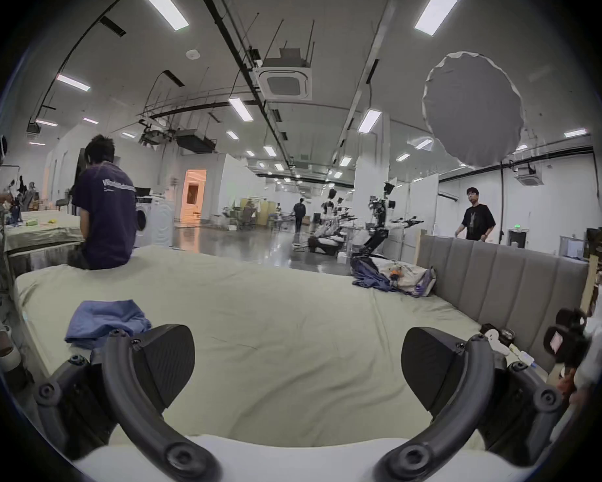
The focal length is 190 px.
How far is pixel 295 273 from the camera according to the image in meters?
1.10

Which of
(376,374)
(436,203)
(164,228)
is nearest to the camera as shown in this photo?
(376,374)

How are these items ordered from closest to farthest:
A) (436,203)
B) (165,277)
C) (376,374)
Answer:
(376,374) < (165,277) < (436,203)

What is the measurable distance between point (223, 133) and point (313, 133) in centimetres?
380.3

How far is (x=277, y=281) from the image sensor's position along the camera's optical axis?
901 millimetres

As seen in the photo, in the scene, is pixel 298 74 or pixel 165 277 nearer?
pixel 165 277

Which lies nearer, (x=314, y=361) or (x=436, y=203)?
(x=314, y=361)

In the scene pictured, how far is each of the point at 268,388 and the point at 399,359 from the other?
0.34m

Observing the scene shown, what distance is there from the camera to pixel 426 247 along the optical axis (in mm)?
1044

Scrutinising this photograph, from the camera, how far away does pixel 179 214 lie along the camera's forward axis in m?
6.28

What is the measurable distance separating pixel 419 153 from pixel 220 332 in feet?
28.65

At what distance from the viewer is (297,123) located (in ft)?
21.67

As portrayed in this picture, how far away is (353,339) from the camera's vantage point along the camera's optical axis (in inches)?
18.90

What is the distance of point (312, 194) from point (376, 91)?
4722mm

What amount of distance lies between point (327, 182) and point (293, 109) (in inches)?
129.14

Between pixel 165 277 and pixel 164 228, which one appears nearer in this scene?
pixel 165 277

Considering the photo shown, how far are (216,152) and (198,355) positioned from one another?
26.247 ft

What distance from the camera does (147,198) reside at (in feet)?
7.18

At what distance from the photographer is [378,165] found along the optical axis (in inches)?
227.76

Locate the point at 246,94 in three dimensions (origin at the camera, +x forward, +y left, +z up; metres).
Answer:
(4.035, 1.551, 4.141)

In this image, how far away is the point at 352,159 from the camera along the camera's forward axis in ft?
22.47

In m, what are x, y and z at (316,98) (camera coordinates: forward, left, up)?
(5.189, -0.540, 4.933)

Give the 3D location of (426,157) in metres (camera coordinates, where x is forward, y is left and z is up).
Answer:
(6.246, -5.378, 3.558)
